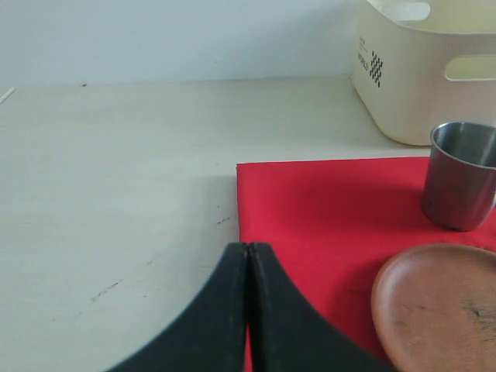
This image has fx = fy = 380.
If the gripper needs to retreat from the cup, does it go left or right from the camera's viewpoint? left
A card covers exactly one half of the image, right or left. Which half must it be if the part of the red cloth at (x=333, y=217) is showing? left
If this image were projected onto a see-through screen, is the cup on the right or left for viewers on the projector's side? right
